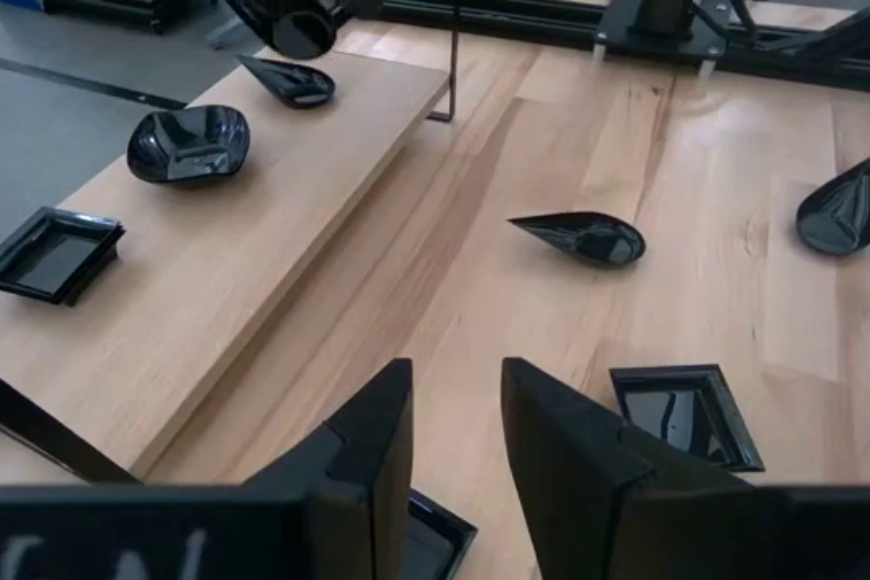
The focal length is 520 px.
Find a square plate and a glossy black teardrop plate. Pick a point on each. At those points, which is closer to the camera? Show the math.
Square plate: pixel (45, 263), depth ≈ 31.4 cm
Glossy black teardrop plate: pixel (840, 210), depth ≈ 37.0 cm
Depths: 31.4 < 37.0
Answer: square plate
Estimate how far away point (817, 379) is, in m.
0.304
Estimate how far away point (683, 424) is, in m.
0.284
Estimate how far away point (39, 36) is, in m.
2.737
